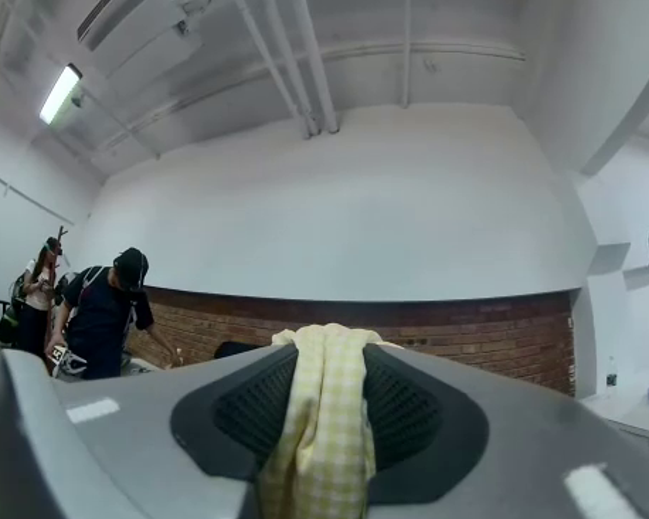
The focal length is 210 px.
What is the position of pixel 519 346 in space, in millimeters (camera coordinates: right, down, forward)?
(1160, 555, 968)

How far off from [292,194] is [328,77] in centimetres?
112.4

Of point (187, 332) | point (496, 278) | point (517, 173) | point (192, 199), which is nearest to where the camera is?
point (496, 278)

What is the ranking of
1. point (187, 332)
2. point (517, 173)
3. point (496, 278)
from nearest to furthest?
point (496, 278), point (517, 173), point (187, 332)

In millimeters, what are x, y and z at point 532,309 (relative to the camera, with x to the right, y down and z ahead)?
(1299, 348, 1004)

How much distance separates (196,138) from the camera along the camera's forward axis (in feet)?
7.110

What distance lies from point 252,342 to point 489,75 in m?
2.942

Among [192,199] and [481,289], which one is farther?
[192,199]

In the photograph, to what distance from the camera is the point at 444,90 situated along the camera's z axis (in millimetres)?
1439

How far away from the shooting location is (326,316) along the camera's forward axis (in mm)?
1340

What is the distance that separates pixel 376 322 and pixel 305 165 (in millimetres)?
1306

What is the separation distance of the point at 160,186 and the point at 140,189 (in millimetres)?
512

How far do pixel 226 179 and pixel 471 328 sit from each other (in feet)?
7.407

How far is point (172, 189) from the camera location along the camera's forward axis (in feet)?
6.691

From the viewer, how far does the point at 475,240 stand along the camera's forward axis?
1.142 meters

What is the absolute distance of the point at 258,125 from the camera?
2.009 metres

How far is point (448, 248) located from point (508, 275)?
40.6 cm

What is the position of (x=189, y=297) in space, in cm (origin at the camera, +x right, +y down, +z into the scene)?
(-114.3, 33.1, 165.6)

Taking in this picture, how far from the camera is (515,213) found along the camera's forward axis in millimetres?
1108

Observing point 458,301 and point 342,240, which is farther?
point 342,240

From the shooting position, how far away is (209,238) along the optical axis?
1.654 m

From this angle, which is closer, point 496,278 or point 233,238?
point 496,278

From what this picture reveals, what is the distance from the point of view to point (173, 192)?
79.22 inches
